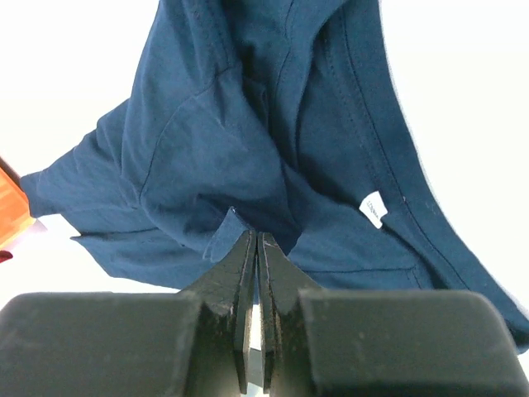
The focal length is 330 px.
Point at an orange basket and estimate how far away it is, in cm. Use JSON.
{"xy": [15, 219], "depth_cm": 59.9}
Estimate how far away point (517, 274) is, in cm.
15.4
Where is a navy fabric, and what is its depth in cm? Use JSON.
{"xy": [259, 121], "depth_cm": 16.2}
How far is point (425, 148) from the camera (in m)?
0.141
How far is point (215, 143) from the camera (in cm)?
19.2
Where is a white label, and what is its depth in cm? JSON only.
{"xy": [374, 208], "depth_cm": 17.1}
